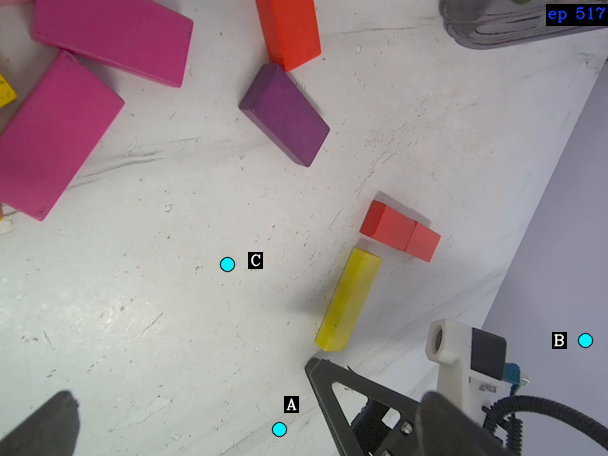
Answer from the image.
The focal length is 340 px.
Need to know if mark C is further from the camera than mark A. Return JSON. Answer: {"value": false}
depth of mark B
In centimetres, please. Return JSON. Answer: {"value_cm": 60.9}
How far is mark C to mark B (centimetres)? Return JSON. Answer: {"value_cm": 63.2}
